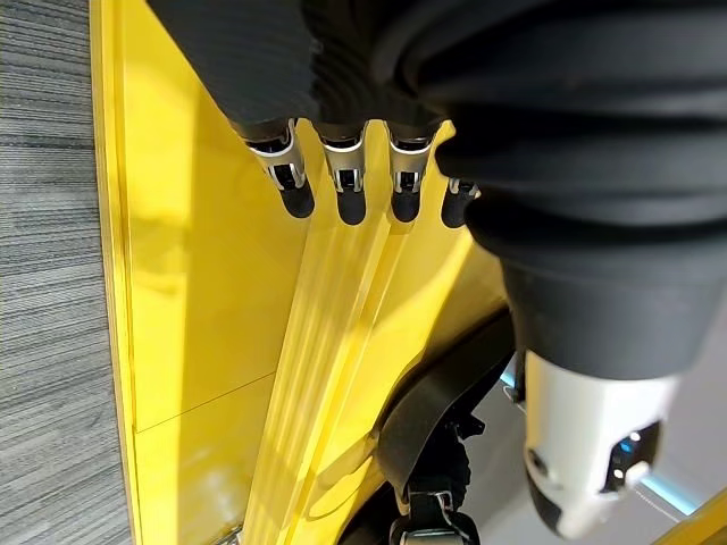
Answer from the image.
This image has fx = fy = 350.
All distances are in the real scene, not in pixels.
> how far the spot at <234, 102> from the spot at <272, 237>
50.5 centimetres
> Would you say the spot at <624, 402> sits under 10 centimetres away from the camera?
yes
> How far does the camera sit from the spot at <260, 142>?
11.0 centimetres
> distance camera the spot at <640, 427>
6.8 centimetres
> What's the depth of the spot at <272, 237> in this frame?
56.7 centimetres
